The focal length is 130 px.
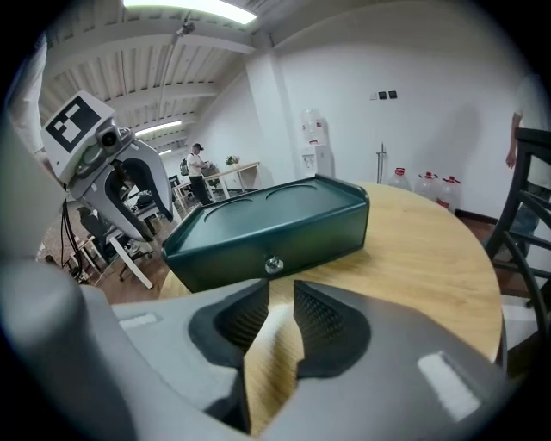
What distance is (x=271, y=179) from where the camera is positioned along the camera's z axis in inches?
101.99

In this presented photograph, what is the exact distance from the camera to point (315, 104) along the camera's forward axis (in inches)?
52.50

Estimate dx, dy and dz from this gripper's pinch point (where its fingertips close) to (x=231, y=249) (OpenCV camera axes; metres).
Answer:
(-0.044, -0.022, 0.019)

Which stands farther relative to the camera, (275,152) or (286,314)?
(275,152)

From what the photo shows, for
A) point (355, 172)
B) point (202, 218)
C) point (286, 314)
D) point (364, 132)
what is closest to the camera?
point (286, 314)

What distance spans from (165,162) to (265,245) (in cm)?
691.2

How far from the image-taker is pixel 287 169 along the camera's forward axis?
1937 millimetres

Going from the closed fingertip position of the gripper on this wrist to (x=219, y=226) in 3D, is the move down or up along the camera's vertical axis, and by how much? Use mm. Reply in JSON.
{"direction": "up", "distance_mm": 43}

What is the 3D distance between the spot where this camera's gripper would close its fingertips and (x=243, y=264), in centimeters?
4.6

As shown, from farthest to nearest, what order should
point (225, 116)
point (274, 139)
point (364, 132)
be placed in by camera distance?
point (225, 116) → point (274, 139) → point (364, 132)

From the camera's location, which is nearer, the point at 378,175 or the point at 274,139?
the point at 378,175

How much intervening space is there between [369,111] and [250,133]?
2.095 m

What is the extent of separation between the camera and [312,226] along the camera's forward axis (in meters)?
0.133

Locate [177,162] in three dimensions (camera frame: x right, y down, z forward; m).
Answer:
(-4.591, -2.542, 4.592)

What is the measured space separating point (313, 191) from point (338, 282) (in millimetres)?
131

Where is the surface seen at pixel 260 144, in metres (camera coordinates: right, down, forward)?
(-0.394, -1.447, 2.269)

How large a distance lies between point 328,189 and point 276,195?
8.2 centimetres

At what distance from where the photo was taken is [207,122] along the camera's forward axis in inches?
112.49

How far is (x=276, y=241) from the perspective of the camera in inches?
5.20

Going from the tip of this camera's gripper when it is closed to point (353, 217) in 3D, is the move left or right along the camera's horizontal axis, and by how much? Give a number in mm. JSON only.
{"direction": "right", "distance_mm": 91}

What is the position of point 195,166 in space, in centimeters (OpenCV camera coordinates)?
(-187.1, -116.1, 243.3)

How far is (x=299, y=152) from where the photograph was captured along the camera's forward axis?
184.4 cm

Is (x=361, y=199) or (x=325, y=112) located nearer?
(x=361, y=199)

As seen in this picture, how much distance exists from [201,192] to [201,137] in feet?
7.552

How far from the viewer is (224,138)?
9.162 ft

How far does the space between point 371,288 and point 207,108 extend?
4.434 meters

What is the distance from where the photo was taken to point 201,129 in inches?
126.12
